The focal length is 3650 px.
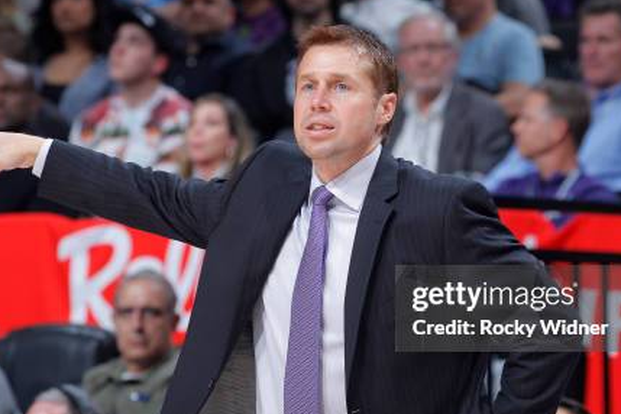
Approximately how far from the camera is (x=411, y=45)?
60.6 ft

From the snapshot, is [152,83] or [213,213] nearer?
[213,213]

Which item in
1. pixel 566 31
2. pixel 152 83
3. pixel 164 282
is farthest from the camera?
pixel 566 31

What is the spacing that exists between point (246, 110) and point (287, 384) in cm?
1270

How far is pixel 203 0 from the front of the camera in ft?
71.5

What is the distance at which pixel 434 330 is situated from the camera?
7.60 metres

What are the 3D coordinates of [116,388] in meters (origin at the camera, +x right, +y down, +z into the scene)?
(-0.79, 0.74, 14.95)

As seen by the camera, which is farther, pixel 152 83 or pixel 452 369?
pixel 152 83

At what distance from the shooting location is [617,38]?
18.6 m

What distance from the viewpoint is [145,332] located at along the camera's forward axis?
1497 centimetres

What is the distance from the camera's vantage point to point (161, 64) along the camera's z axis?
19.9m

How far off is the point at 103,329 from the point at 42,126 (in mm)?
3037

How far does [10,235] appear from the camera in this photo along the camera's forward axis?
16986mm

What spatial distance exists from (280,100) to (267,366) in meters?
12.2

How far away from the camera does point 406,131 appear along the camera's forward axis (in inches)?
720

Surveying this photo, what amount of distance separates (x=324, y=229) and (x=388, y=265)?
193 mm

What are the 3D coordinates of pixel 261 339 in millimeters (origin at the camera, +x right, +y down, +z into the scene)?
(-106, 286, 7891)

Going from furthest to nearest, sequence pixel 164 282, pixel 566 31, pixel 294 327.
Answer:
pixel 566 31 → pixel 164 282 → pixel 294 327

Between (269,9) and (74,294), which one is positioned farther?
(269,9)

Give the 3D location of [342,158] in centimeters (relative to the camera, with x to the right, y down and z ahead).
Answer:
(7, -10, 779)

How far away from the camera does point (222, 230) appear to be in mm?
7918

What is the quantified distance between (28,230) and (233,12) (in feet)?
18.4

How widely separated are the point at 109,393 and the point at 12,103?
4059 millimetres
